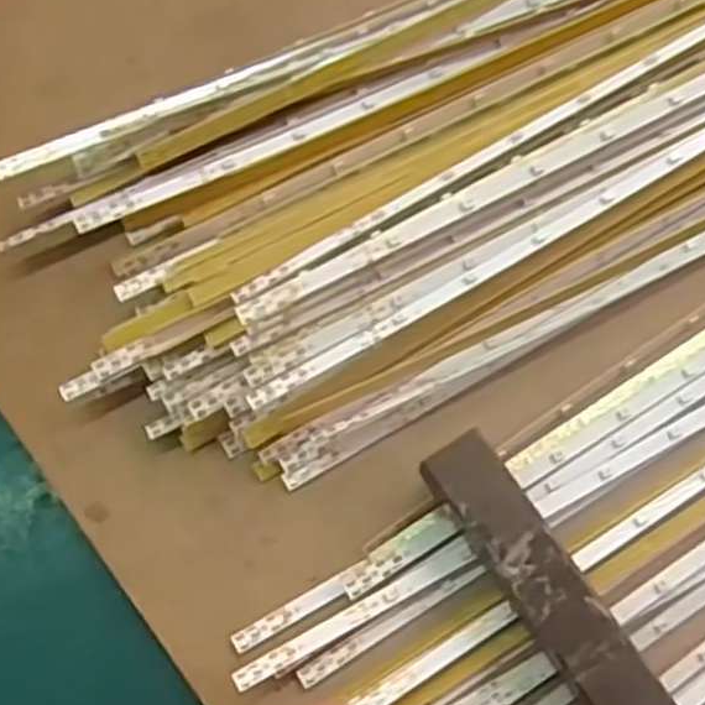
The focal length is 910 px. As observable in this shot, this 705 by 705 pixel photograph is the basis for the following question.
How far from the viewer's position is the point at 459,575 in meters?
0.27

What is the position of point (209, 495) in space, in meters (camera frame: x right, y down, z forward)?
(-0.045, 0.046, 0.282)

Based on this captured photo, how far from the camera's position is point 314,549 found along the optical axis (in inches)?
10.82

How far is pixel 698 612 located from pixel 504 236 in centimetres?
12.9

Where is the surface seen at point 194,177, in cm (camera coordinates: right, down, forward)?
(-5.0, -5.3, 30.3)

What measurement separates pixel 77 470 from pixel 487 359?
0.14 meters

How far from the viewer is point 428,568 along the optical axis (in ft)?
0.88

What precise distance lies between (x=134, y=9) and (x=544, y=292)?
177 mm

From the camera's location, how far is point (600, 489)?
27.6 cm

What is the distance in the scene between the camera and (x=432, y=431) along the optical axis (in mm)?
287

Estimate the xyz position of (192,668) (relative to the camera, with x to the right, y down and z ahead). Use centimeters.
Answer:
(-4.8, 9.6, 26.3)

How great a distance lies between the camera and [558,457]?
0.919 ft

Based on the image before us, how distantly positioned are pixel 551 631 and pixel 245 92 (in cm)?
19.5

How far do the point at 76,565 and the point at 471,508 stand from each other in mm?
125

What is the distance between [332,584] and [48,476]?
0.318 feet

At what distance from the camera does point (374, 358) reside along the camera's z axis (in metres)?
0.29

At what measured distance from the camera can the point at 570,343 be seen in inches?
11.73

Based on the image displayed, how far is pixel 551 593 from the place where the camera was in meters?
0.25
